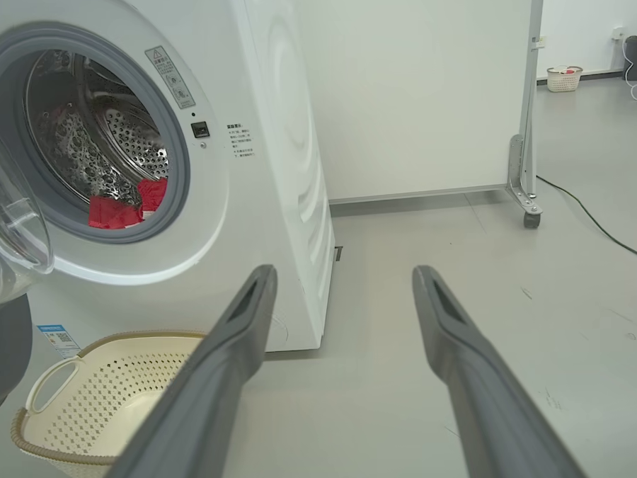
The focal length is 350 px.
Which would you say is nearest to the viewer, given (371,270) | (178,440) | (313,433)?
(178,440)

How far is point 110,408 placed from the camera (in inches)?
24.21

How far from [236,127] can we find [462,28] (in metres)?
0.735

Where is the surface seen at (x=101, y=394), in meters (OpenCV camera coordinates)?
(-0.394, 0.280, 0.607)

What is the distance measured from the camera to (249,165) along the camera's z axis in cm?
49.9

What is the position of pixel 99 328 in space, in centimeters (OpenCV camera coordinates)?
(-44.0, 17.9, 68.6)

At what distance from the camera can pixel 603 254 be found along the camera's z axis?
79.4cm

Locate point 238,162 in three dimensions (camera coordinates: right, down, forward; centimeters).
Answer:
(-11.1, -10.6, 49.8)

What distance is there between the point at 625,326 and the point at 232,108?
76.9 centimetres

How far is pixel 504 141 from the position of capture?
999 mm

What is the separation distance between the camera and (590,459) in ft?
1.353

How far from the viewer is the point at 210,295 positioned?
618mm

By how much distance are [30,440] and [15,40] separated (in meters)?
0.537

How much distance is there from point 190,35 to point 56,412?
58.7cm

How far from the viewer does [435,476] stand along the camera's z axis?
0.431m

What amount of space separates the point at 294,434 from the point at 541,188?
3.771 ft

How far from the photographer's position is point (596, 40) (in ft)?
8.220

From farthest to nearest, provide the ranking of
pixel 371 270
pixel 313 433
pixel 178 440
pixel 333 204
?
pixel 333 204
pixel 371 270
pixel 313 433
pixel 178 440

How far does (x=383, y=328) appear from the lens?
2.337 feet

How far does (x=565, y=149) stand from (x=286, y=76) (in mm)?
1411

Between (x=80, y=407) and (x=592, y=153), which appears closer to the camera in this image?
(x=80, y=407)

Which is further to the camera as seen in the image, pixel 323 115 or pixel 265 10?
pixel 323 115

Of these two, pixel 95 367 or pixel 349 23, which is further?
pixel 349 23
